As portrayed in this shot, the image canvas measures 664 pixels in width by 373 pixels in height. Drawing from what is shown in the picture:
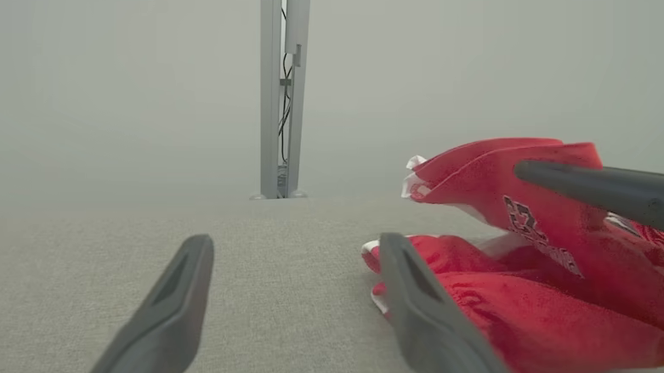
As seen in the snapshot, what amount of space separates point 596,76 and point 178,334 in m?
0.96

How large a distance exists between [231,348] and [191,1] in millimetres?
542

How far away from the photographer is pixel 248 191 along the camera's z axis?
0.76 m

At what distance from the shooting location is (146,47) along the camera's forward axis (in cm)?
62.3

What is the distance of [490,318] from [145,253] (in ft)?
0.89

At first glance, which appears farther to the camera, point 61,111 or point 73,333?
point 61,111

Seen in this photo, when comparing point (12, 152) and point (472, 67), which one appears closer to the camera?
point (12, 152)

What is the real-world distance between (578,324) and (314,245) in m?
0.21

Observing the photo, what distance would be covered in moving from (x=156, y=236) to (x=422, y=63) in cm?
55.8

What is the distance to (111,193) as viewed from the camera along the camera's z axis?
0.70 m

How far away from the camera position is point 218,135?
0.71m

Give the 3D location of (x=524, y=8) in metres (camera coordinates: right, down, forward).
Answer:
(0.325, -0.304, 0.748)

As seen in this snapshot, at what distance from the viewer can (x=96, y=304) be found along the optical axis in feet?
0.91

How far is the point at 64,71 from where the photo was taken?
0.60 metres

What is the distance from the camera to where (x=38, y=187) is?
0.66 meters

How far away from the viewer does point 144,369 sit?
0.06m

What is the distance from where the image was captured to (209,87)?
673 millimetres

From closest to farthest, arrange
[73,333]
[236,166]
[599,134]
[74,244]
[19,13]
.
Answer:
[73,333], [74,244], [19,13], [236,166], [599,134]

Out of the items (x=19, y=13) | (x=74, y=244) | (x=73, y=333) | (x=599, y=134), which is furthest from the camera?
(x=599, y=134)

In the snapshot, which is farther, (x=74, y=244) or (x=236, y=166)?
(x=236, y=166)

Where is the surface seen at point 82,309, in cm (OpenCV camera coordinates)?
(-17.3, 8.5, 27.1)

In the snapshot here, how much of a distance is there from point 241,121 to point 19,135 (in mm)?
349

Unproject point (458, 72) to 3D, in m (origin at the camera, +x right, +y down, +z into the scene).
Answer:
(0.223, -0.201, 0.772)
